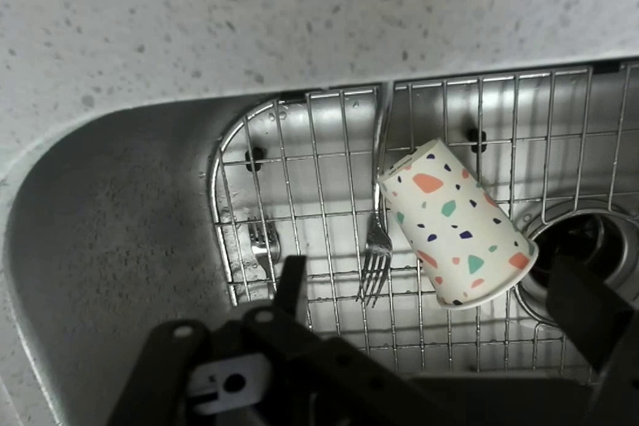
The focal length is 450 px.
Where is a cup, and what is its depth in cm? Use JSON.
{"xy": [457, 226], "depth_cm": 31.2}
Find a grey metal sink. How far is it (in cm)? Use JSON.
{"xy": [111, 244], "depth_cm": 28.5}
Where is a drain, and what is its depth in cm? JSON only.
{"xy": [584, 244], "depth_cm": 46.9}
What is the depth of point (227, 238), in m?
0.422
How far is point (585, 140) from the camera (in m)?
0.366
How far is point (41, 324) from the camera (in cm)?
22.7
